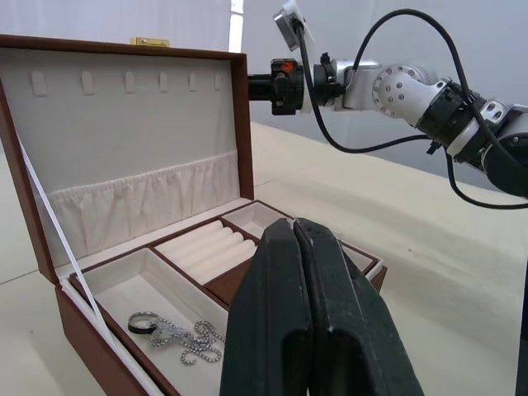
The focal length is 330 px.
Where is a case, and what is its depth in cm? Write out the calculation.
Location: (134, 135)
Edge pixels: (24, 215), (287, 215)
Apparent size = 287 - 24 = 263 px
Real size ~ 24.5 cm
Depth = focal length * real size / apparent size = 330 * 24.5 / 263 = 30.7 cm
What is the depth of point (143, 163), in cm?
30.6
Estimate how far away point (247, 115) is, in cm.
38.2
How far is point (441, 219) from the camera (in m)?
0.53
